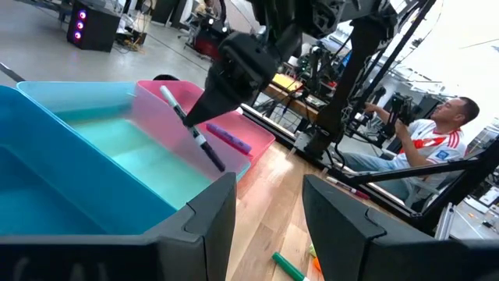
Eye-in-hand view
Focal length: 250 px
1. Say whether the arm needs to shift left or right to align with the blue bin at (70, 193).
left
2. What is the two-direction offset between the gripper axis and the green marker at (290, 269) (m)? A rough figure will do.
right: 0.04, then down: 0.21
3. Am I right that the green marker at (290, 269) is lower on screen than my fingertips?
yes
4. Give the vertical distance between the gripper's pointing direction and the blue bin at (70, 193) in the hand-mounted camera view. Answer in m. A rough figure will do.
down: 0.08
